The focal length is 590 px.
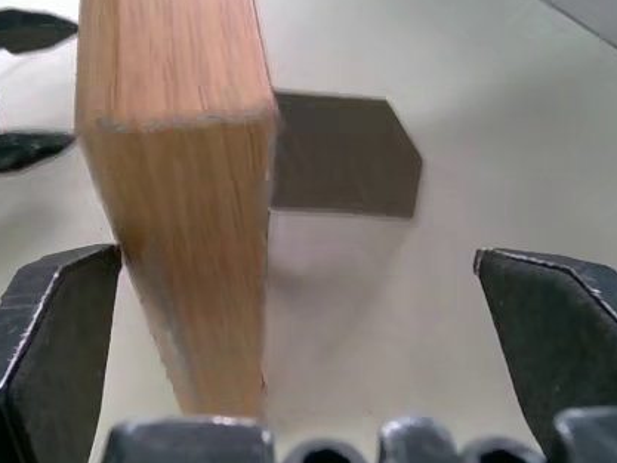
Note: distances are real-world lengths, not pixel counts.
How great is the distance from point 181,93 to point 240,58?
0.01 metres

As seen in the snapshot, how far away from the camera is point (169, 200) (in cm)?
8.9

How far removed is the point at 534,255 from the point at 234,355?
0.253 feet

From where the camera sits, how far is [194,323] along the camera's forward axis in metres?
0.12

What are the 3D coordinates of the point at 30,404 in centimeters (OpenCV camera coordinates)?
(-3.0, 1.9, 6.0)

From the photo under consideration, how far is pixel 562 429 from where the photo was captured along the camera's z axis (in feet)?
0.19

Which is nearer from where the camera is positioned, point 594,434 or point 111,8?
point 594,434

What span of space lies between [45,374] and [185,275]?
0.04m

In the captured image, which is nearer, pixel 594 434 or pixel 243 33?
pixel 594 434

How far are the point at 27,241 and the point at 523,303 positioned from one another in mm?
287

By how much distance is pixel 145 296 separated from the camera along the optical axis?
109 mm

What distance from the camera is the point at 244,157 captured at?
0.09 metres

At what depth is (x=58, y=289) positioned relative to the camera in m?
0.07

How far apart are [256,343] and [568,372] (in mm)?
75

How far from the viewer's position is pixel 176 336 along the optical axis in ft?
0.39

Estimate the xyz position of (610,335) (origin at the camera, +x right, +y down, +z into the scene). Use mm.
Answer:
(36, 12, 71)

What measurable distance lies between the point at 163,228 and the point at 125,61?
26 millimetres

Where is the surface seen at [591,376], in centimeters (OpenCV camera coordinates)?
(3.5, 1.8, 7.5)

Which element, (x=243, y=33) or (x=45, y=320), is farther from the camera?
(x=243, y=33)

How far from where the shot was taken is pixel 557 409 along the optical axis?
3.25 inches

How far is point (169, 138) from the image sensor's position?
8.0 centimetres
